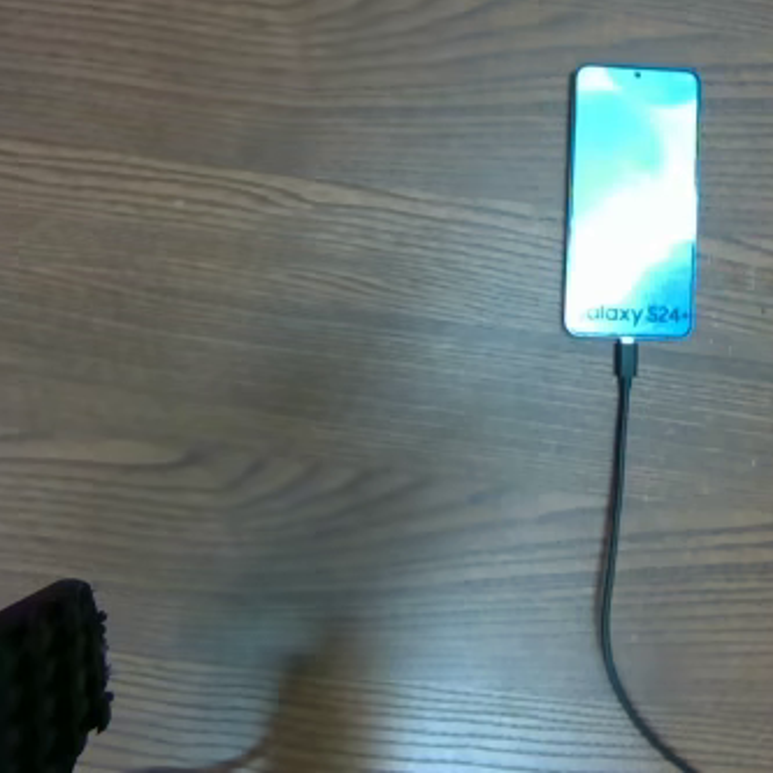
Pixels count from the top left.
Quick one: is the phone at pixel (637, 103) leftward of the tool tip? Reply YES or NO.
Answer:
NO.
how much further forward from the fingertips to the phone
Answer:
~387 mm.
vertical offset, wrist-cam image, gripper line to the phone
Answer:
Up: 12 mm.
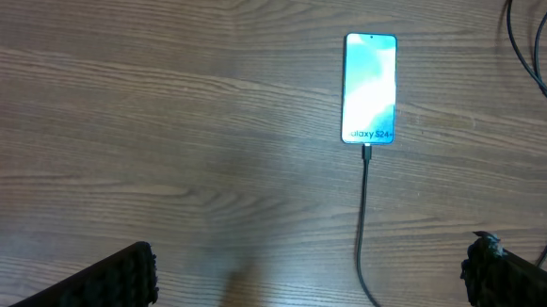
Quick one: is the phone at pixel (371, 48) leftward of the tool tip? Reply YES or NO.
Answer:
NO.
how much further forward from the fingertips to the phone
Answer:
~387 mm.
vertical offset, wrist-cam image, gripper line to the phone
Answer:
Up: 12 mm.
